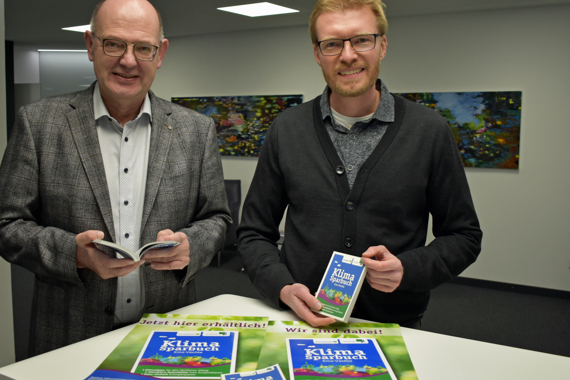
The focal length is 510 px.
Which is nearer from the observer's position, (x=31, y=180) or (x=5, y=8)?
(x=31, y=180)

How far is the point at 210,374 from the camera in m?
1.14

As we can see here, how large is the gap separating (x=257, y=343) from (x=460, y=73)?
5430mm

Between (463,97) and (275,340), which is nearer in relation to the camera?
(275,340)

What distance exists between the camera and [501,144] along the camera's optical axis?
587cm

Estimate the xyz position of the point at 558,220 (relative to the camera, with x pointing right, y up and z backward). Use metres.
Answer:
(2.97, -0.33, -5.66)

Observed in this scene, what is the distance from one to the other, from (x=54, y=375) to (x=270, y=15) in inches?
228

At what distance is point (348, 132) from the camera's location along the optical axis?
5.78ft

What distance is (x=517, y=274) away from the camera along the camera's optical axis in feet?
19.5

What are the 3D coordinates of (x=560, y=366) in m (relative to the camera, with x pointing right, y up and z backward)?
(0.66, -0.43, -1.25)

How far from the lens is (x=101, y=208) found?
1.55 metres

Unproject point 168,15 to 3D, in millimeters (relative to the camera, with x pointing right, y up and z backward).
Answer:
(-1430, 2138, -6255)

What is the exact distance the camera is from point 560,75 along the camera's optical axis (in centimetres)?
555

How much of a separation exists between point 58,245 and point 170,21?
18.9 feet

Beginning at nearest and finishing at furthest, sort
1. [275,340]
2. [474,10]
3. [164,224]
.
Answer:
1. [275,340]
2. [164,224]
3. [474,10]

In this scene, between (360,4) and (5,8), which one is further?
(5,8)

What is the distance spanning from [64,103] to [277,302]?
0.94 m

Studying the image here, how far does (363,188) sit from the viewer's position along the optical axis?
5.40ft

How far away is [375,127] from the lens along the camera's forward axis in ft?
5.78

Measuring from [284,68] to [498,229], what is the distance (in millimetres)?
3448

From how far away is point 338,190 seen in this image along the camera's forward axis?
166 centimetres

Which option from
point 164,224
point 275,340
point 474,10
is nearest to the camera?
point 275,340

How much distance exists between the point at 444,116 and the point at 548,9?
151 centimetres
